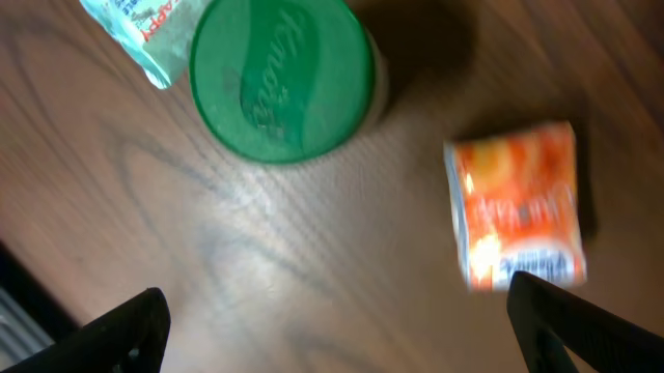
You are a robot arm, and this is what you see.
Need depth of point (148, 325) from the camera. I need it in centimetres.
8.6cm
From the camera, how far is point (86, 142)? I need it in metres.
0.242m
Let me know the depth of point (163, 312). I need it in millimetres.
94mm
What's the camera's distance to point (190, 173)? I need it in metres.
0.226m
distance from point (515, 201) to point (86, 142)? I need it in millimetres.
278mm
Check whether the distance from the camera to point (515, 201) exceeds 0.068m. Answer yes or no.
yes
